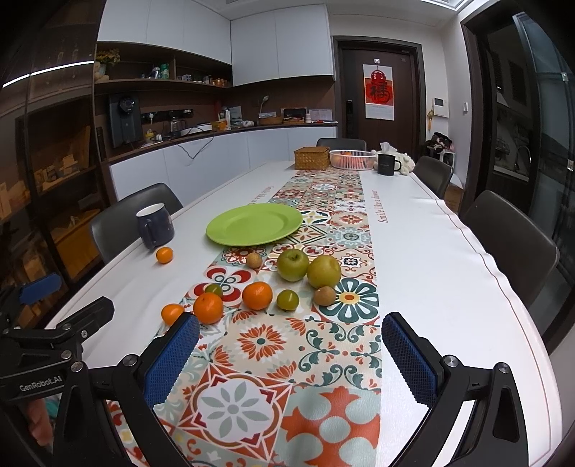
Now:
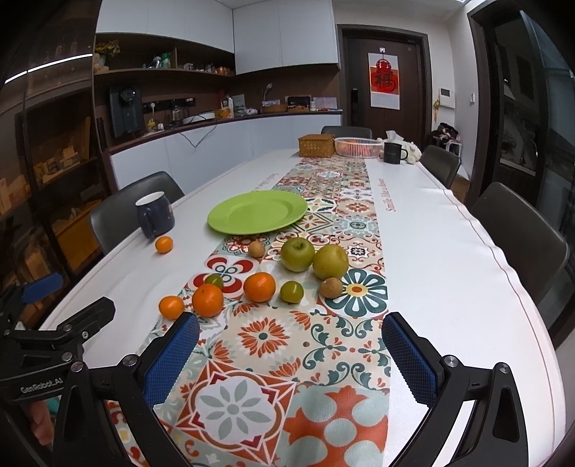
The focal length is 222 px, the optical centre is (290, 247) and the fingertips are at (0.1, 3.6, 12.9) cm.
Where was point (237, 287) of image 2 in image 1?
[235, 296]
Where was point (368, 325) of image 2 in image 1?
[360, 330]
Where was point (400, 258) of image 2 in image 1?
[392, 266]
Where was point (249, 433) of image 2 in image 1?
[248, 431]
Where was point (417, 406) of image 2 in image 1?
[415, 405]
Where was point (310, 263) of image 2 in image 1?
[305, 273]
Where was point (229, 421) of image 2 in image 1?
[229, 421]
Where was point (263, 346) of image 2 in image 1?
[261, 350]
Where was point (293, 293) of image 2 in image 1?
[288, 301]
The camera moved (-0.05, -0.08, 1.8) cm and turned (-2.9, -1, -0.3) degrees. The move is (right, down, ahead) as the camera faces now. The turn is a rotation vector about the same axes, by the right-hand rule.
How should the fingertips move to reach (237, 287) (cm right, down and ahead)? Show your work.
Same point in image 1: (235, 296)
Lens distortion: small
With the camera's turn undone = (235, 296) rotated by (2.9, 1, 0.3) degrees = (239, 284)
Disparity in y = 284 - 287 = -3 px, too small to triangulate
Estimated depth ≈ 30.1 cm
Right of the camera ≈ -7.6 cm
Down from the camera ≈ 5.7 cm
From the fingertips = (right, down, depth) - fingertips = (-7.6, 5.7, 30.1) - (0.1, 3.6, 12.9) = (-7.7, 2.1, 17.2) cm
Between the fingers? no
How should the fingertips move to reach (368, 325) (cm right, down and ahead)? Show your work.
Same point in image 1: (360, 330)
Lens distortion: small
With the camera's turn undone = (360, 330) rotated by (2.9, 1, 0.3) degrees = (363, 318)
Disparity in y = 318 - 325 = -7 px, too small to triangulate
Estimated depth ≈ 23.4 cm
Right of the camera ≈ 8.9 cm
Down from the camera ≈ 9.0 cm
From the fingertips = (right, down, depth) - fingertips = (8.9, 9.0, 23.4) - (0.1, 3.6, 12.9) = (8.8, 5.4, 10.5) cm
Between the fingers? no
